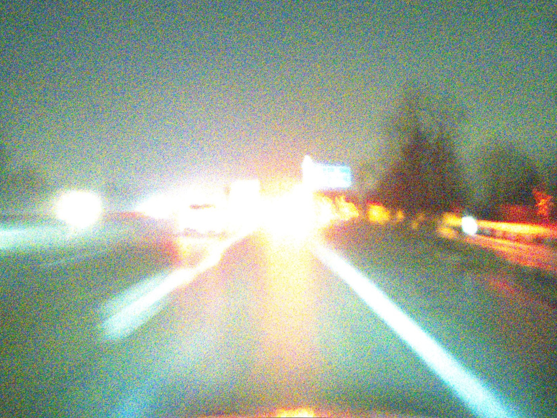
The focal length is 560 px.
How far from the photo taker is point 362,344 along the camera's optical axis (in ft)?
21.0

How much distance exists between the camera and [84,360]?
5.65 metres

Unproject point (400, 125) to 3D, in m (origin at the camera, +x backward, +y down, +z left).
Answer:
(-45.74, -6.48, -10.03)

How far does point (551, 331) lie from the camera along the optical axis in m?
7.15

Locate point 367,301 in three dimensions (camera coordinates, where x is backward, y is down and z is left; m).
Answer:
(-9.27, 1.45, -1.48)

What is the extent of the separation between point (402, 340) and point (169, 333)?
2.81 m

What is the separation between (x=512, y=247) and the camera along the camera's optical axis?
14.0 m

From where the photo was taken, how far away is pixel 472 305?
9.09 metres

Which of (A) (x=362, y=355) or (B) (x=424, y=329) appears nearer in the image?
(A) (x=362, y=355)

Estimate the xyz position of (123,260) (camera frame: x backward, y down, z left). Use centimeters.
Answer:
(-1537, 134, 420)

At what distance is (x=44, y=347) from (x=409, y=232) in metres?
27.6

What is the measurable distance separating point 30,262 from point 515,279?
12.2m

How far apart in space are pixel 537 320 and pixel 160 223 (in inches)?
814

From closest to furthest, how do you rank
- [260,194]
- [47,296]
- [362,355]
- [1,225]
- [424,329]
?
[362,355]
[424,329]
[47,296]
[1,225]
[260,194]

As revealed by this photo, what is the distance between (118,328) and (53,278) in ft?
16.4

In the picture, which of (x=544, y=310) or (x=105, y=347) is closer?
(x=105, y=347)

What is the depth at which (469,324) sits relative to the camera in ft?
24.5

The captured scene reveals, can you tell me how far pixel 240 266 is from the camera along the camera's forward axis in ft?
48.2

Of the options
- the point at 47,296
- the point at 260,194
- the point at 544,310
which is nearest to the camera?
the point at 544,310

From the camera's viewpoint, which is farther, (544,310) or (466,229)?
(466,229)

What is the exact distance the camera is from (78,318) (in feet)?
25.7

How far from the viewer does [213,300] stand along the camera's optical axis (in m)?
9.37

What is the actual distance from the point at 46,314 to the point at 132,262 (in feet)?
23.8
